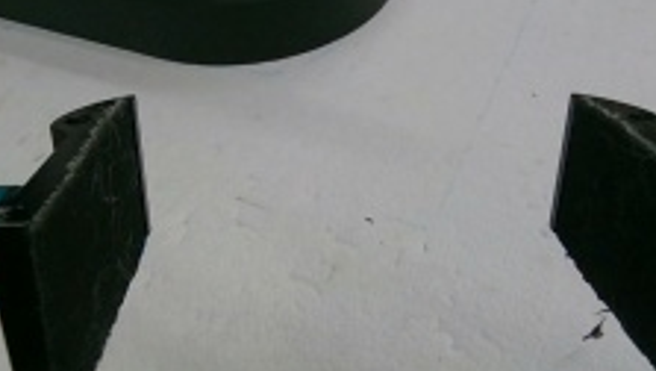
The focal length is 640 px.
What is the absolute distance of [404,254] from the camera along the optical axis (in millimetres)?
201

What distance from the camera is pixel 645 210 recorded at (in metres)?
0.09

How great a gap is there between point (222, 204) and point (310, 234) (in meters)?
0.03

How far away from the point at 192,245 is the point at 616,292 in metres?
0.14

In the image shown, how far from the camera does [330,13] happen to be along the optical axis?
0.27 m

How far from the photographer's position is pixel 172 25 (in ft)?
0.86

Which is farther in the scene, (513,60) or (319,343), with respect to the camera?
(513,60)

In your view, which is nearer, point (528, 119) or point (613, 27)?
point (528, 119)

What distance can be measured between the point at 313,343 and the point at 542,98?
13.6 cm

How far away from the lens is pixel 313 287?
0.638 feet

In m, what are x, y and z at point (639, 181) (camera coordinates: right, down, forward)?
(0.043, -0.001, 0.089)

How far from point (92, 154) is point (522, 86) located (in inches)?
8.01

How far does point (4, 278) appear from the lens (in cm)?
7.1

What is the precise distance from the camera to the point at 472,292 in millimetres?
190

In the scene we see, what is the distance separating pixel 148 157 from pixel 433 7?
0.493 feet

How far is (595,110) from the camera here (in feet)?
0.33

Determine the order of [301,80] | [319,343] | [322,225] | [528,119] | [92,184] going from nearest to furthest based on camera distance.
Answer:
1. [92,184]
2. [319,343]
3. [322,225]
4. [528,119]
5. [301,80]

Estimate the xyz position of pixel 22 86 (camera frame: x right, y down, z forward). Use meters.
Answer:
(-0.134, -0.043, 0.273)

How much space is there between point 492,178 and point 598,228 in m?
0.12

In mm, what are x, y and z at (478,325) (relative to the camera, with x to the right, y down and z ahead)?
(42, 39, 183)

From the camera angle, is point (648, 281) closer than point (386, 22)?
Yes

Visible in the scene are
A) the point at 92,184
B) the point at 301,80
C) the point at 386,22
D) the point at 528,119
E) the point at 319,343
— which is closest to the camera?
the point at 92,184

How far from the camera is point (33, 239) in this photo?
0.231 ft
